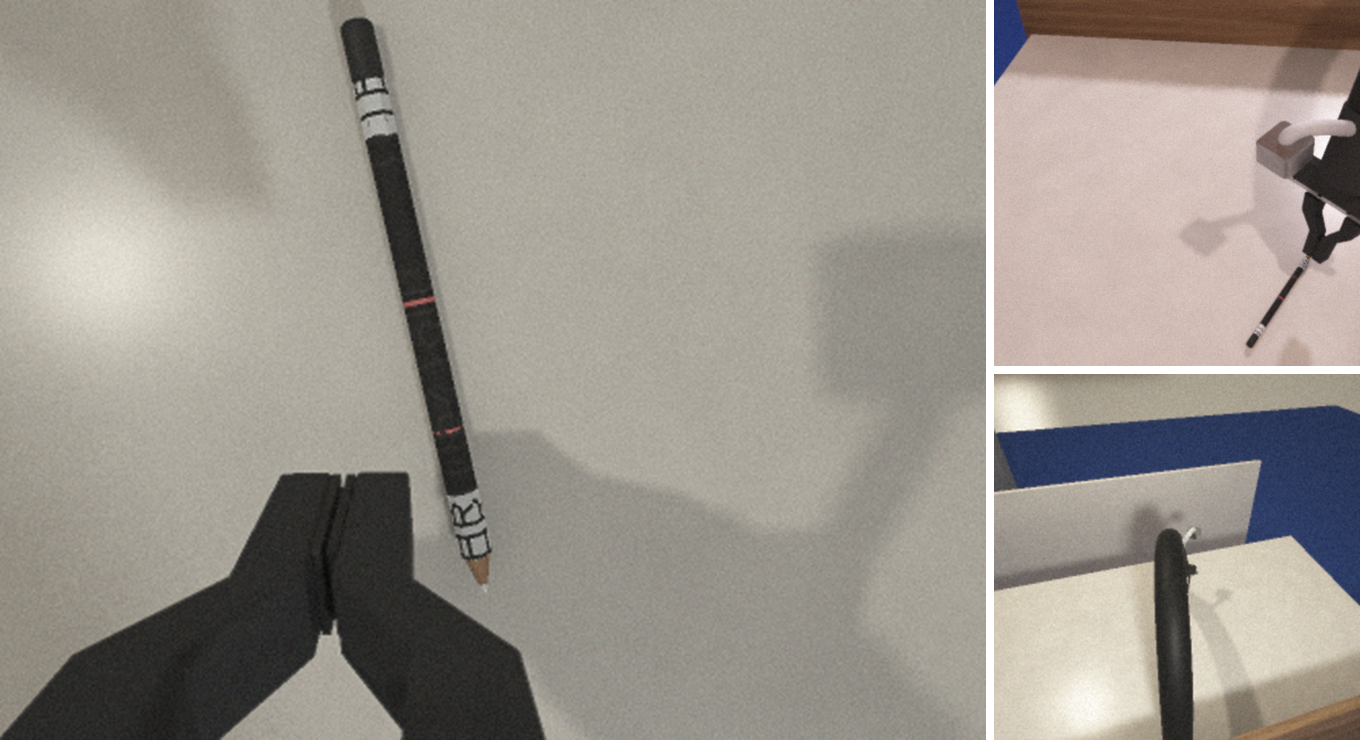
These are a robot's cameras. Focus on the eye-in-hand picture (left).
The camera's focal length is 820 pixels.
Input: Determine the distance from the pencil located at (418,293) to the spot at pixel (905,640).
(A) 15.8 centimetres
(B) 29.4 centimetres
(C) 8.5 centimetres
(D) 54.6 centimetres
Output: A
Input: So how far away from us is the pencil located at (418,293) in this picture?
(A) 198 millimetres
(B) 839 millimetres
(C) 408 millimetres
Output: A
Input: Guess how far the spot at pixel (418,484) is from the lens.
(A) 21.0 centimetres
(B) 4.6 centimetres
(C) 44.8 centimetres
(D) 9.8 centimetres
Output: A
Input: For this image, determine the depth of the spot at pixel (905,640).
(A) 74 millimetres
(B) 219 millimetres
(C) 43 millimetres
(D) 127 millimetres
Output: B
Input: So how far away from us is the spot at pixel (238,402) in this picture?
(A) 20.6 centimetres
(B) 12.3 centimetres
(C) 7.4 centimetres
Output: A
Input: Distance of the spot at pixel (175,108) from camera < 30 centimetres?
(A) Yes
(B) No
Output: A
